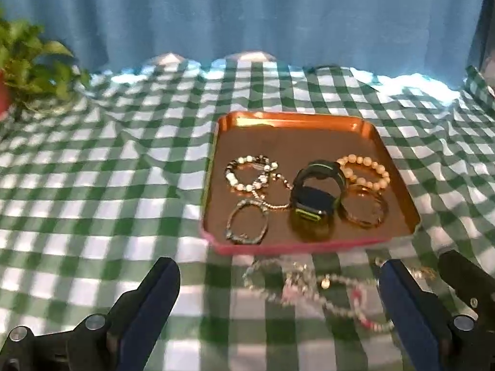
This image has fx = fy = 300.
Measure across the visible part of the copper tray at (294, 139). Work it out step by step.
Real size ≈ 25.8 cm
Edge pixels: (206, 183), (403, 181)
Apparent size = sqrt((403 - 206)^2 + (183 - 181)^2) = 197 px
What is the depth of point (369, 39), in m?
0.56
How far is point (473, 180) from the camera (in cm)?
39.7
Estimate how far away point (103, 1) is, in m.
0.46
